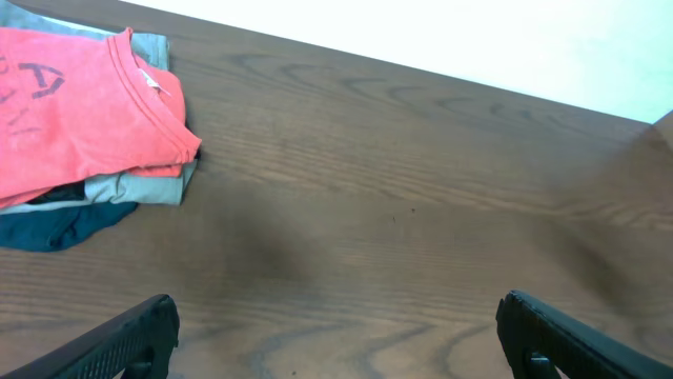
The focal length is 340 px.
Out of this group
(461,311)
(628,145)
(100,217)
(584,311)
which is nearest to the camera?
(100,217)

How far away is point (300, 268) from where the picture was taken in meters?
0.404

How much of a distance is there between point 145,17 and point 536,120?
79.7 cm

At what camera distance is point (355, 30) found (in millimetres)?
653

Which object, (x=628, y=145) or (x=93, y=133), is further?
(x=628, y=145)

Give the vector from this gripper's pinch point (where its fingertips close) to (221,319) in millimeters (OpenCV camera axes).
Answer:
(-120, 99, 254)

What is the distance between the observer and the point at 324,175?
1.623 feet

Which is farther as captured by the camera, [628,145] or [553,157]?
[628,145]

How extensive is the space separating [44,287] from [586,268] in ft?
2.312

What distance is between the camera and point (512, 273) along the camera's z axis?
0.489m

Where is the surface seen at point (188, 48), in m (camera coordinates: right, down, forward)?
(-0.250, -0.235, 0.565)

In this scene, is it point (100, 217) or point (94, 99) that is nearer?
point (94, 99)

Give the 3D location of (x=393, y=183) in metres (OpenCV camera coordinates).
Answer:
(0.084, -0.010, 0.523)

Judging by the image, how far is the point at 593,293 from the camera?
51.1 cm

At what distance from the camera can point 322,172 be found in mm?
496

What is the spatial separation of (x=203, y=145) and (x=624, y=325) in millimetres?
653

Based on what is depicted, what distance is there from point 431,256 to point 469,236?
0.080 metres

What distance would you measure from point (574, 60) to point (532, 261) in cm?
48.8

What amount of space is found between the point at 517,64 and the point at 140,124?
72.9cm

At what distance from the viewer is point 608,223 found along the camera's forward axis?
24.24 inches

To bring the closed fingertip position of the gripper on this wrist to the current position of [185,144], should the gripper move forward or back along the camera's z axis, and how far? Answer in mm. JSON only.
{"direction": "forward", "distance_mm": 259}

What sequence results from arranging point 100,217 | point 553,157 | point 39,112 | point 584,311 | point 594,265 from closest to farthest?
point 39,112, point 100,217, point 584,311, point 594,265, point 553,157

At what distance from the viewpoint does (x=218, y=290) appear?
0.364 m

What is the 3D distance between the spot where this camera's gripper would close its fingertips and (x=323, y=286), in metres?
0.315

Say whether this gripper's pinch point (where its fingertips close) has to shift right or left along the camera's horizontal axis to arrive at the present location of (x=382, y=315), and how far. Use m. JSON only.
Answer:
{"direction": "right", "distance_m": 0.052}

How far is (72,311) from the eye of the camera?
12.46 inches

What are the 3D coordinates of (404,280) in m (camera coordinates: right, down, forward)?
(0.083, 0.115, 0.433)
